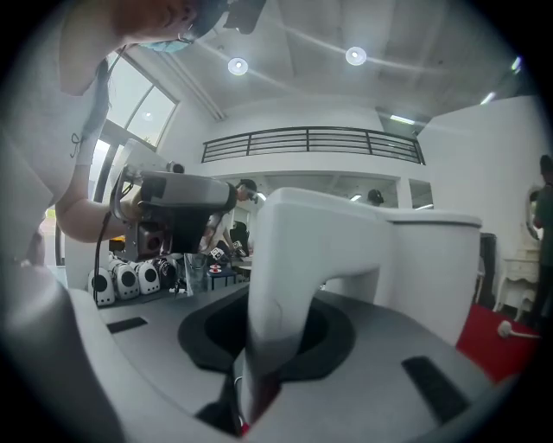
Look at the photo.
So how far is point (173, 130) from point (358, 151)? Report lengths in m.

4.06 m.

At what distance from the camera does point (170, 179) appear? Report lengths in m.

0.10 m.

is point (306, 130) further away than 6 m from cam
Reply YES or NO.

NO.

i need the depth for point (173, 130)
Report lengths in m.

2.07 m.

